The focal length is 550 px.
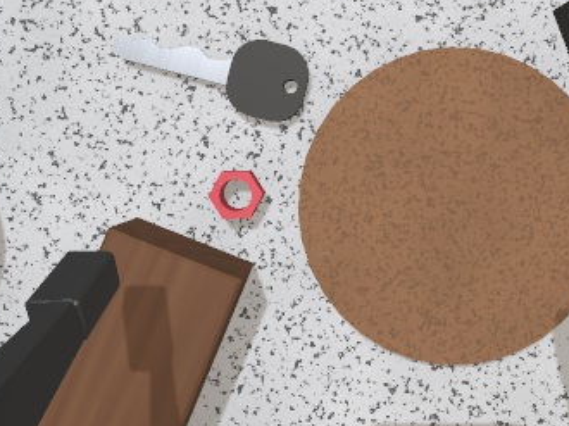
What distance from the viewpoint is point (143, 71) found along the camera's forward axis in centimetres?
15.9

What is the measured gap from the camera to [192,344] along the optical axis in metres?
0.14

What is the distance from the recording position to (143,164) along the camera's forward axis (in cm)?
16.3

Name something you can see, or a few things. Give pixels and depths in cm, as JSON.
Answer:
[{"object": "block", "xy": [125, 395], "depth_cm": 14.7}, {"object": "coaster", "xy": [454, 206], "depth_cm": 15.2}, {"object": "nut", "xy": [219, 195], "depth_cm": 15.5}]

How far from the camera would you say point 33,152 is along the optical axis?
0.17m

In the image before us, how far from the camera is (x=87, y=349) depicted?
0.15 metres

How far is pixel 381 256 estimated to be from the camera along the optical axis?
15.6cm
